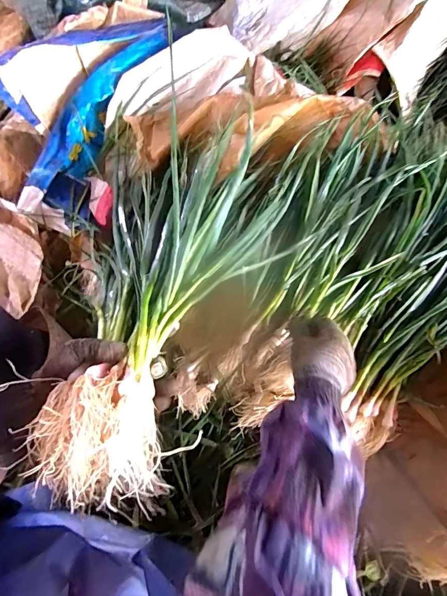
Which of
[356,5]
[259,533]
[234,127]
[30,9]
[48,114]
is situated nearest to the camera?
[259,533]

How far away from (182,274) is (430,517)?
0.46 metres

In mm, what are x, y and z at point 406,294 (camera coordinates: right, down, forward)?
(279, -6, 525)

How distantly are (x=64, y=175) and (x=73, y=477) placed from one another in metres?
0.55

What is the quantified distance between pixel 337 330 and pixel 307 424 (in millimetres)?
135

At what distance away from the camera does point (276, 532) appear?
27.7 centimetres

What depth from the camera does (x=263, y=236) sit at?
474 mm

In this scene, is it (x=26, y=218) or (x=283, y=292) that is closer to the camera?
(x=283, y=292)

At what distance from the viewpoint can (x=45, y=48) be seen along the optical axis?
636 mm

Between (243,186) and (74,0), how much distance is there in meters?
0.61

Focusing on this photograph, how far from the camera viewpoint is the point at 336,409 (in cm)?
35.4

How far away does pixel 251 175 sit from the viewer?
545 mm

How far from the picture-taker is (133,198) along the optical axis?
595 millimetres

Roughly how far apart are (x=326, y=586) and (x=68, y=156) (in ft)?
2.37

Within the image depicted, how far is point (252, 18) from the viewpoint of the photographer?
0.93 meters

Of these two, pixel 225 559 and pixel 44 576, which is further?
pixel 44 576

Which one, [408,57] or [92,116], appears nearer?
[92,116]

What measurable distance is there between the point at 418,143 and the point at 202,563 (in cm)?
70.0

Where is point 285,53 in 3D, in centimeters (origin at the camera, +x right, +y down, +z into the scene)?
(16.9, -65.9, 92.8)

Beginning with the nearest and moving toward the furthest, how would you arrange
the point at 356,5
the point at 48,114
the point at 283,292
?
the point at 283,292 < the point at 48,114 < the point at 356,5

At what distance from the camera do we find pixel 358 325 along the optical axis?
1.736ft

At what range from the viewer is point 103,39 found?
2.290ft

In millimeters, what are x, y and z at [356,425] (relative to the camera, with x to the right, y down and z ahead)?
(188, 177, 496)
